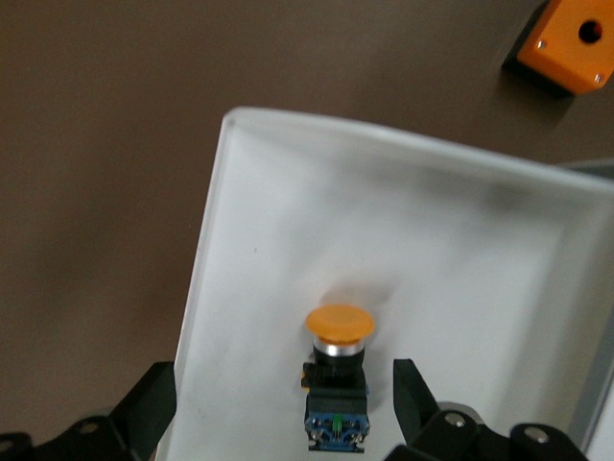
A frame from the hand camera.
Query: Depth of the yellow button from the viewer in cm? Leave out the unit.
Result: 22.2
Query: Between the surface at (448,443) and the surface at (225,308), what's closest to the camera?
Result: surface at (448,443)
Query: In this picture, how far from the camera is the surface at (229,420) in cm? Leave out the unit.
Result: 25.2
